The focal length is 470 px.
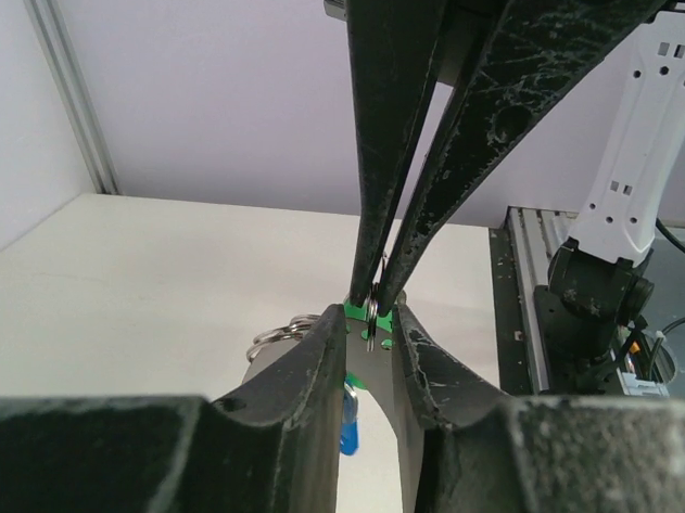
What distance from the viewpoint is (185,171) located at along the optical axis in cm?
85.3

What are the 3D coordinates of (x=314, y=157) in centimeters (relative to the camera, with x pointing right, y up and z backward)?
(-4.5, 16.4, -78.7)

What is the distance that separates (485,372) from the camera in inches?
19.31

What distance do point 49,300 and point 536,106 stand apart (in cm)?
66.3

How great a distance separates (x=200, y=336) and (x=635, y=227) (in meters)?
0.46

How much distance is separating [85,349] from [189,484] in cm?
58.4

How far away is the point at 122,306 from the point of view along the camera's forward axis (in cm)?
59.7

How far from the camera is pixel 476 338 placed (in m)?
0.53

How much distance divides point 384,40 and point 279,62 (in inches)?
26.46

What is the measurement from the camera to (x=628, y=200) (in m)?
0.37

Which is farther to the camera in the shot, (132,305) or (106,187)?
(106,187)

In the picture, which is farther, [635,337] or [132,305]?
[132,305]

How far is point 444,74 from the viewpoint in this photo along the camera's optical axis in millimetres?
102

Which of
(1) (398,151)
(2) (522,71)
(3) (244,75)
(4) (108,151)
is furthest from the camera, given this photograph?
(4) (108,151)

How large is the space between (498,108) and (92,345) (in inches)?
22.06

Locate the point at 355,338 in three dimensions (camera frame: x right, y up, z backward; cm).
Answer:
(0.5, -2.7, -15.5)

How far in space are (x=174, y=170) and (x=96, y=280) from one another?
11.13 inches

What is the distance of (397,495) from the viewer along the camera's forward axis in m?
0.39

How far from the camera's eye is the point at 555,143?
69.2 cm

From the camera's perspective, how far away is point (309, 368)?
93 millimetres

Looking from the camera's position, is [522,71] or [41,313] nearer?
[522,71]

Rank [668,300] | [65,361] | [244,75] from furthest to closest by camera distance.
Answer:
[244,75] > [668,300] > [65,361]

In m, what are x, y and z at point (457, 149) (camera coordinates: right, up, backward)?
(0.027, 0.025, -0.108)
